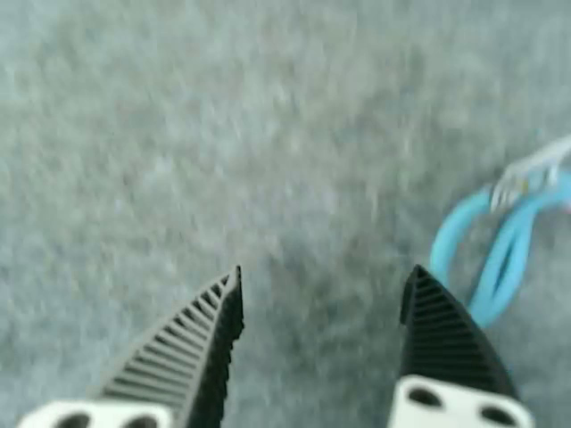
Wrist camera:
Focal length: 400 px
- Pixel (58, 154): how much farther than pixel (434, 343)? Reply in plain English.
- 6.0 cm behind.
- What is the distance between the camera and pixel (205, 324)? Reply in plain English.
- Close to 10.1 cm.
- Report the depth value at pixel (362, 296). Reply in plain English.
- Pixel (362, 296) sits about 14.2 cm away.
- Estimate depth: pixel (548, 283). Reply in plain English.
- About 14.0 cm from the camera.
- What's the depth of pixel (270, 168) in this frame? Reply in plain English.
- Approximately 15.0 cm.
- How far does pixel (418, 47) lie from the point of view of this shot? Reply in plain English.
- I'd estimate 15.8 cm.
